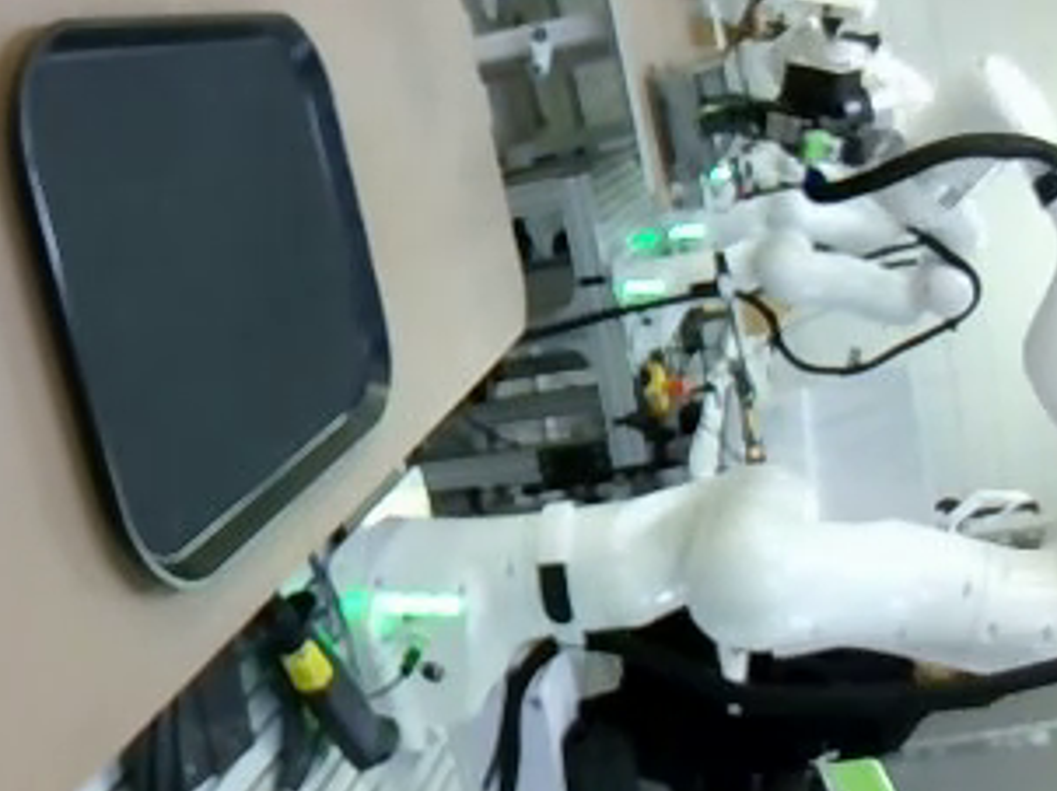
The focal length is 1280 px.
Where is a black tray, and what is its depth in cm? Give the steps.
Position in the image: (187, 194)
Opposite edges: (147, 21), (267, 524)
Apparent size = sqrt((267 - 147)^2 + (524 - 21)^2) = 517 px
Real size: about 26.2 cm
Distance = focal length * real size / apparent size = 1280 * 26.2 / 517 = 64.9 cm
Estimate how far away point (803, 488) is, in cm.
104.9
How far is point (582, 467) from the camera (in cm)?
257.2
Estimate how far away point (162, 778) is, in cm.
76.0
